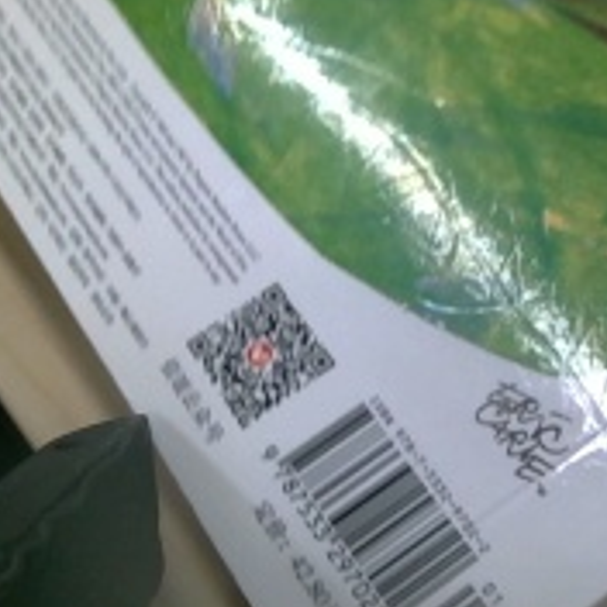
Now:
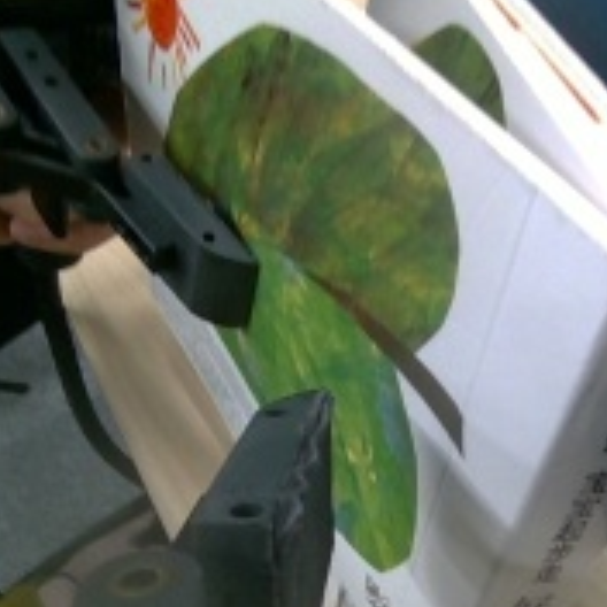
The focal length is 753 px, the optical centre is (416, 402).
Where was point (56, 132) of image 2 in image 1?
out of view
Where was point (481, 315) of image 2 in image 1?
moved
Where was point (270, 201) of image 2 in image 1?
moved
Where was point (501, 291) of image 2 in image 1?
moved
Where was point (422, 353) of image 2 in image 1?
moved
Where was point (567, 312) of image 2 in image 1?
moved
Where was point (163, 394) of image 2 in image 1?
out of view
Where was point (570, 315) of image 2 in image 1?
moved
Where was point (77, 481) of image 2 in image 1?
out of view
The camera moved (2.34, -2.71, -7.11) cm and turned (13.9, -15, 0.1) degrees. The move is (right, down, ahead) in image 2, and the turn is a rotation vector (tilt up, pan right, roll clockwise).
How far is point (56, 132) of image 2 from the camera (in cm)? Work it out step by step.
In image 1: out of view, so can't triangulate
Depth ~ 17.0 cm
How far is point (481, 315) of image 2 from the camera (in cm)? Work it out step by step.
In image 1: it moved, so can't triangulate
Depth ~ 8.4 cm
